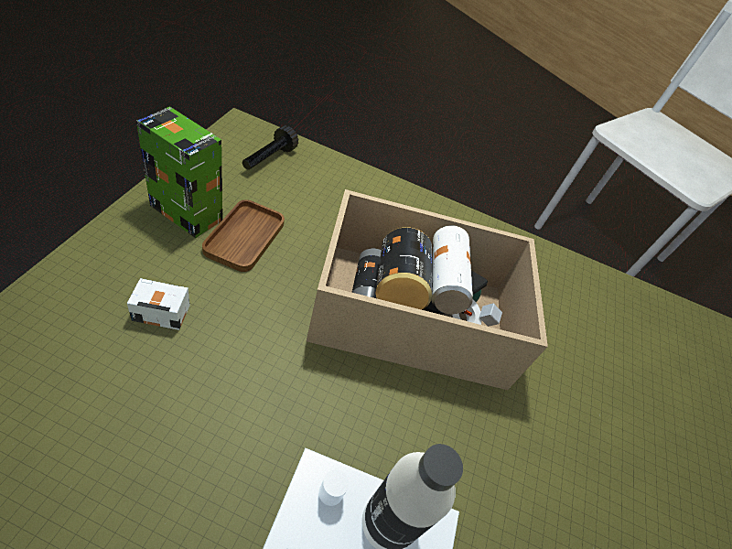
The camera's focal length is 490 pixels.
Please tell me the depth of the point at 494,292 as seen from the camera. I need it in millimetres. Just the number.
823
At what distance from the camera does the bottle @ 413,498 appear? I need it in millimetres. Just the number.
366
So how far away from us is the tray @ 243,235 in this picture? I need it in millimetres. Just the number.
786
What is the depth value of the point at 371,416? I need it in millimetres. Just the number.
635
how far is the cube @ 490,315 from the bottle @ 413,498 in real life
I need it in millimetres. Just the number.
394
